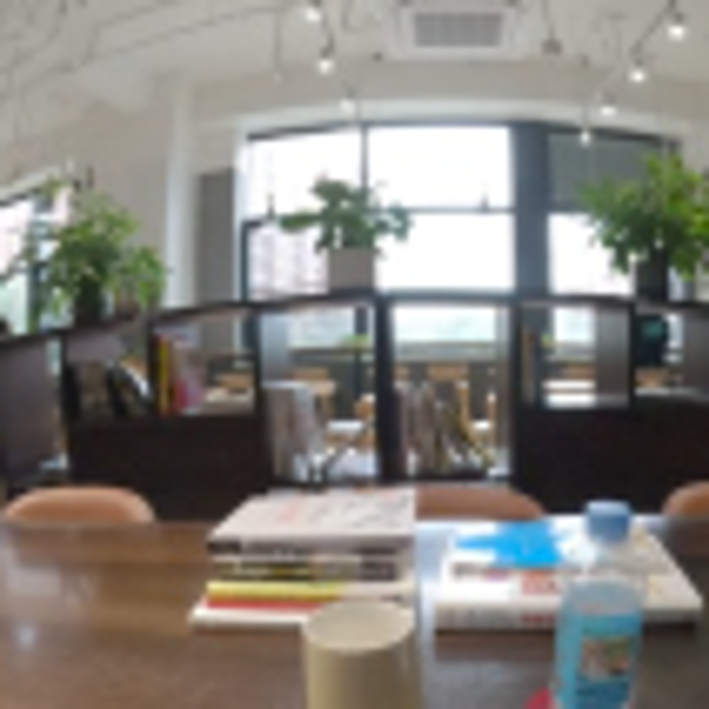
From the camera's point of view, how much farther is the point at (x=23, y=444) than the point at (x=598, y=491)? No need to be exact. 0.4 m
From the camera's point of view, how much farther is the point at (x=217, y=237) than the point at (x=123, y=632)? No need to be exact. 5.9 m
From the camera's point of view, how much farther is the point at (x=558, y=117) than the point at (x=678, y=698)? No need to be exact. 5.4 m
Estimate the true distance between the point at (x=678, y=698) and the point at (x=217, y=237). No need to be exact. 6.5 m
